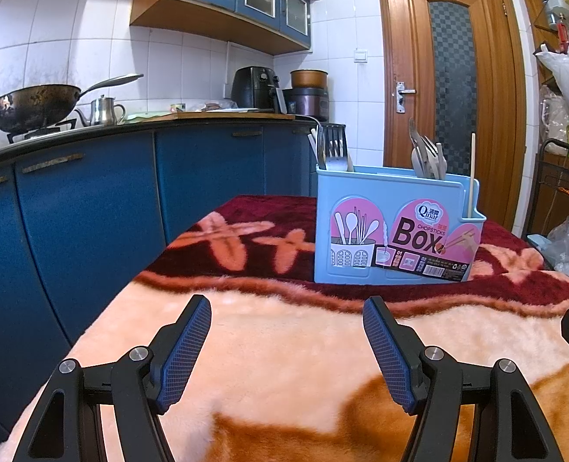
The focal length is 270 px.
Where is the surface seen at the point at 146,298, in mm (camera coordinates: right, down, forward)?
(-135, 66, 233)

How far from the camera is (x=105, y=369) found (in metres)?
0.067

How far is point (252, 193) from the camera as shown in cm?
99.7

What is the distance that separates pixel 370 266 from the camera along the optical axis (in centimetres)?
25.7

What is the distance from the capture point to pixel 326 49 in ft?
4.674

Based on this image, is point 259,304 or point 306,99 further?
point 306,99

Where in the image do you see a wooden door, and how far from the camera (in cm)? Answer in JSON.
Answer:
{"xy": [448, 91], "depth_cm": 110.6}

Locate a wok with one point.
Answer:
(35, 109)

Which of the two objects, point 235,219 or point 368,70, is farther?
point 368,70

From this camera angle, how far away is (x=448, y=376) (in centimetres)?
6.0

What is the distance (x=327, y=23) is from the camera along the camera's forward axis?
1344mm

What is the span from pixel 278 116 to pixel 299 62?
35.47 inches

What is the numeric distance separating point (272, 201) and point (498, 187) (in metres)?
1.357

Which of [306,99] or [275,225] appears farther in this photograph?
[306,99]

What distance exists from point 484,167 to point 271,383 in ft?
5.080

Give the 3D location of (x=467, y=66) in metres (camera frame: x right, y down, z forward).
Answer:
(0.986, -0.891, 0.998)

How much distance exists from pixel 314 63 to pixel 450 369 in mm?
1837

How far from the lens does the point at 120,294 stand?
9.32 inches

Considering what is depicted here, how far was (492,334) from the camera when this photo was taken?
6.53 inches

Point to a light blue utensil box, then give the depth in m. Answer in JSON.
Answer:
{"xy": [396, 232], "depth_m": 0.238}
